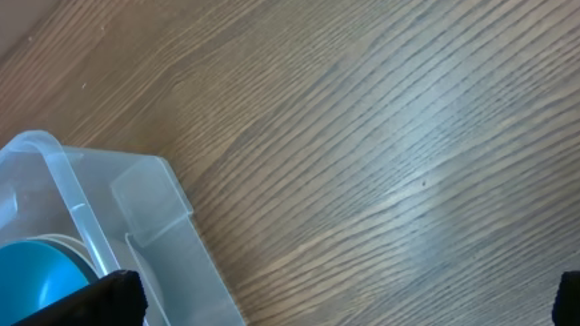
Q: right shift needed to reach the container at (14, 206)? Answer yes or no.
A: no
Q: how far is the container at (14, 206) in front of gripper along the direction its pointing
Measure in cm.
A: 23.3 centimeters
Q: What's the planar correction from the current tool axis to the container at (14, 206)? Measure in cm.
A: left 28.1 centimeters and down 13.3 centimeters
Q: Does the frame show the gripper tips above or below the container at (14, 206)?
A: below
